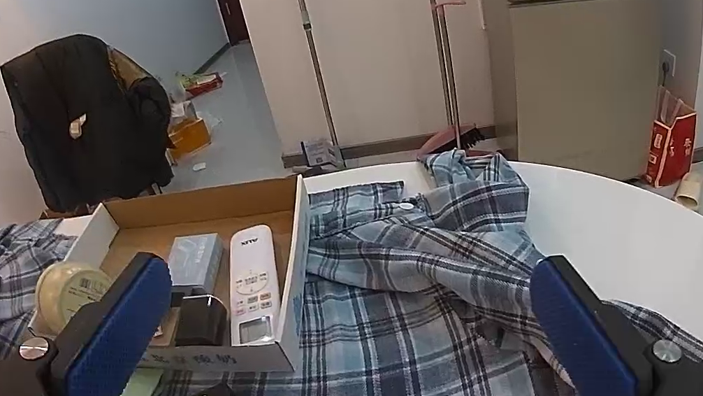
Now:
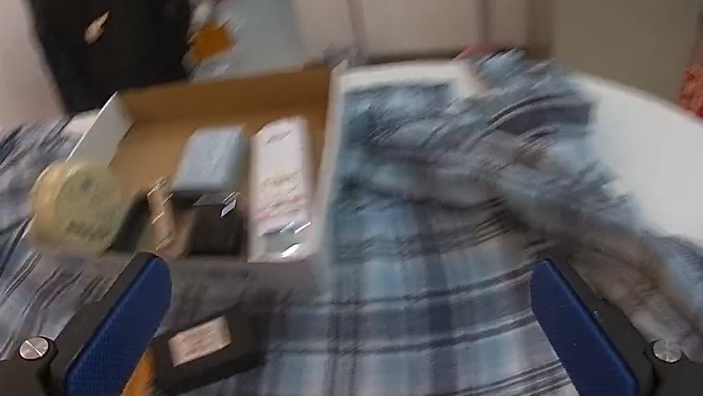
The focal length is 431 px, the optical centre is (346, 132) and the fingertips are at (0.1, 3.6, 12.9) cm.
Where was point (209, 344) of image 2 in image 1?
out of view
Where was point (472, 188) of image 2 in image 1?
[418, 276]
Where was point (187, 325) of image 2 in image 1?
out of view
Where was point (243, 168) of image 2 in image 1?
[220, 270]
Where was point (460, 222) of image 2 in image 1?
[410, 307]
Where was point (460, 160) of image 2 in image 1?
[408, 253]
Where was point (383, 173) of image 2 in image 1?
[343, 267]
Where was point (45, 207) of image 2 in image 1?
[49, 303]
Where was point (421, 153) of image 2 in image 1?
[374, 248]
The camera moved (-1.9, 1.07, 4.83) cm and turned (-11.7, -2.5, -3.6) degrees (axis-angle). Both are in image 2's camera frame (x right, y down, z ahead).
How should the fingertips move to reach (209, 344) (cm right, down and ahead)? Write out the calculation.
Same point in image 1: out of view, so can't triangulate
Depth by eye: about 20.7 cm
Right of the camera: about -7.5 cm
Down from the camera: about 11.6 cm
Offset = (right, down, depth) - fingertips = (-7.5, 11.6, 20.7) - (0.1, 3.6, 12.9) = (-7.6, 8.0, 7.8) cm
Between the fingers? no
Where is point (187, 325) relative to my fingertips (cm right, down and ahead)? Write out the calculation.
Same point in image 1: out of view, so can't triangulate
Depth by eye: about 21.7 cm
Right of the camera: about -9.1 cm
Down from the camera: about 11.0 cm
Offset = (right, down, depth) - fingertips = (-9.1, 11.0, 21.7) - (0.1, 3.6, 12.9) = (-9.2, 7.4, 8.8) cm
Between the fingers? no
